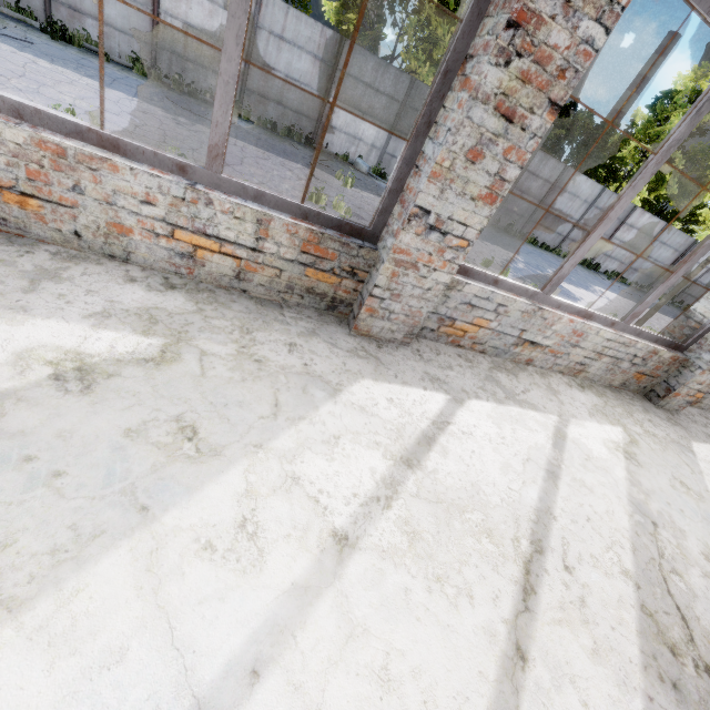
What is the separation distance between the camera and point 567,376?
14.2 feet

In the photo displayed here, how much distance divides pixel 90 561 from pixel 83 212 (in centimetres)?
216

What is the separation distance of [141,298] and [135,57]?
613 inches

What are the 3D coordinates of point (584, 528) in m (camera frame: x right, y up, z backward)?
(1.58, -1.20, -2.45)

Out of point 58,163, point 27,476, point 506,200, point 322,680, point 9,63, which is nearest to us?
point 322,680

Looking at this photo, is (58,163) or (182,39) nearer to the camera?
(58,163)

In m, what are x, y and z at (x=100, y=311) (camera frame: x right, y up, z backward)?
(-1.56, 0.27, -2.17)

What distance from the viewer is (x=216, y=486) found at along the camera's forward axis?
5.46ft

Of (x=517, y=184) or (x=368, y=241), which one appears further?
(x=517, y=184)

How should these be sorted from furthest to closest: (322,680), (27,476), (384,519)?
(384,519), (27,476), (322,680)

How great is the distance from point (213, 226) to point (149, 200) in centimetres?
41

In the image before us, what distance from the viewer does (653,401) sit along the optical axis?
15.8 feet

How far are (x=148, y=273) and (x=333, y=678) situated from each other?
104 inches

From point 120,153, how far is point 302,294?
4.91 feet

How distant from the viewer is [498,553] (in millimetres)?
2020

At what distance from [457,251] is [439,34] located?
66.3ft

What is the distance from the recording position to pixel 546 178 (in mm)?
17719

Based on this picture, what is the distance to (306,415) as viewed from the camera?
221 cm

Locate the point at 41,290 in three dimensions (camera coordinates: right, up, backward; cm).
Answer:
(-186, 39, -211)

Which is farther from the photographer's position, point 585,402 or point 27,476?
point 585,402

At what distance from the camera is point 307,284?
2955 millimetres

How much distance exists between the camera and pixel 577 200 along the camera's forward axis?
1878 cm

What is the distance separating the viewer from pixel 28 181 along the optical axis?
2.18 m
